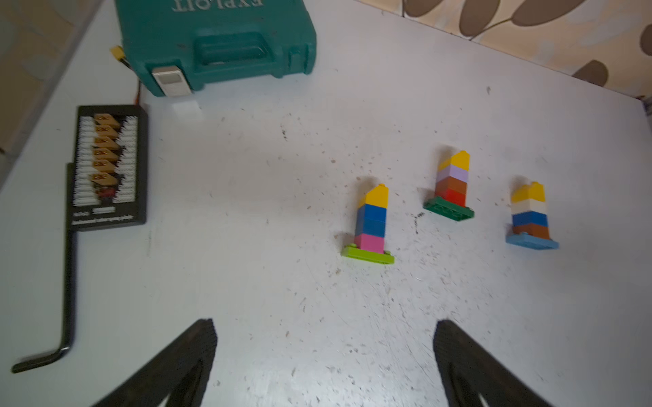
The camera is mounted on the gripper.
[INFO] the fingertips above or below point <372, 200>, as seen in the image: Below
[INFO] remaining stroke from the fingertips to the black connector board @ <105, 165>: 7.3 in
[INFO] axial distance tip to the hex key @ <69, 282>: 4.8 in
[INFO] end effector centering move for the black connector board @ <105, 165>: Left by 9.7 in and up by 0.4 in
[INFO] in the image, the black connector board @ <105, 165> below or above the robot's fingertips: Above
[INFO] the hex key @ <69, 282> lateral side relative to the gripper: Left
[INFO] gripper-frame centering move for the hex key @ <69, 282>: Left by 10.9 in and down by 3.7 in
